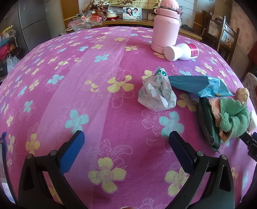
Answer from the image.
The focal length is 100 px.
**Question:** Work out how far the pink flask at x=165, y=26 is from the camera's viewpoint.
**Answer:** Roughly 7 inches

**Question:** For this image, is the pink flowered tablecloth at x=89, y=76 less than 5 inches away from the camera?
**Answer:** No

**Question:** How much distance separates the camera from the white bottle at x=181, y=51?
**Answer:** Roughly 8 inches

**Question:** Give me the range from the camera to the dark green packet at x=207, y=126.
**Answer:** Roughly 4 inches

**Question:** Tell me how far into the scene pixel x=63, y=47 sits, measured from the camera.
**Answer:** Roughly 12 inches

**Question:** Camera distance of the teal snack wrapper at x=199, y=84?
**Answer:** Roughly 4 inches

